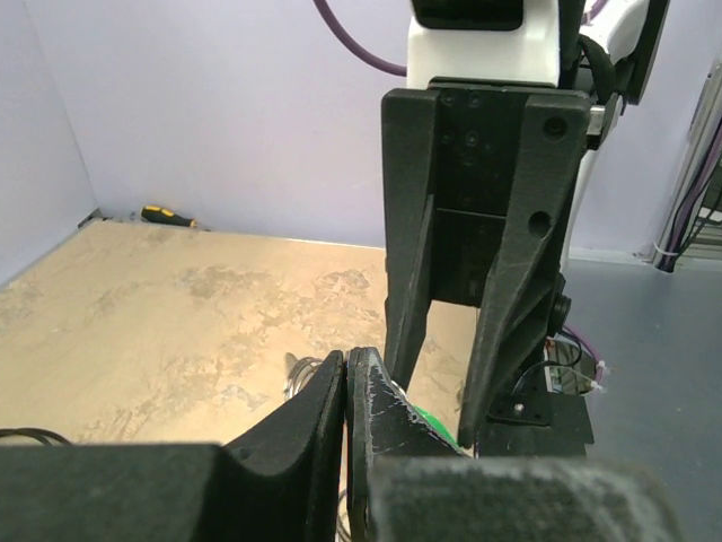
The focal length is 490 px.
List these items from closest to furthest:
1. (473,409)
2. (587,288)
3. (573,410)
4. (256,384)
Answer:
(473,409) < (573,410) < (256,384) < (587,288)

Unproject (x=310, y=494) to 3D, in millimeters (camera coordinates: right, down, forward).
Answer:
(-6, 28, 61)

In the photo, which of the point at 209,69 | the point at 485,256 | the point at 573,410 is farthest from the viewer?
the point at 209,69

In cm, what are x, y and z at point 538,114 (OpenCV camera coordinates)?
(6.1, -5.3, 16.3)

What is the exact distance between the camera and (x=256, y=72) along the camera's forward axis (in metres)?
0.761

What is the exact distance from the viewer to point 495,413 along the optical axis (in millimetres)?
525

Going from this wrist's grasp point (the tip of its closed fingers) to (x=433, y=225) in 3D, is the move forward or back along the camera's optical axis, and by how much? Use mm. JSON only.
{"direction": "forward", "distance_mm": 41}

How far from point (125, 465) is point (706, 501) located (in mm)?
571

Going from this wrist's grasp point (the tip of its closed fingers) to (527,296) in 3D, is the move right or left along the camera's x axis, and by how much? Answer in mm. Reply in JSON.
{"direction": "right", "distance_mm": 64}

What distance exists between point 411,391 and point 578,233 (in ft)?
1.412

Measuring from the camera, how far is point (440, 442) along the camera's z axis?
0.080 meters

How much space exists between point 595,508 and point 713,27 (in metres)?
0.791

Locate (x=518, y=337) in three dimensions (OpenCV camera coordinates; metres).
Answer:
(0.063, 0.026, 0.190)

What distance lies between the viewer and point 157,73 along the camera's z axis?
0.798 meters

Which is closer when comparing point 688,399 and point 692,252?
point 688,399

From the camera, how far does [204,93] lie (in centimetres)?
79.9

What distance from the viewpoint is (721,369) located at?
57.7 centimetres

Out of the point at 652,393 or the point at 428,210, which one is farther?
the point at 652,393

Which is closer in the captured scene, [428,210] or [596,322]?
[428,210]

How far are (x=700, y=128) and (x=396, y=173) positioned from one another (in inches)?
26.58

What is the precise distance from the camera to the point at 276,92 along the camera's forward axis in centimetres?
77.1

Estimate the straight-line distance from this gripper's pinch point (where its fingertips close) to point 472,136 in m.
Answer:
0.095

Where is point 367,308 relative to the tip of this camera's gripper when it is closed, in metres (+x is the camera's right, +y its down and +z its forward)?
(0.011, 0.028, 0.545)

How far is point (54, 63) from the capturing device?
0.828m

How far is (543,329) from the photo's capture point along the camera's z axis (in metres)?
0.202

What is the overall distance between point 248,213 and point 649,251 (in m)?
0.701

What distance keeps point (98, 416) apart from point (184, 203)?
48.6cm
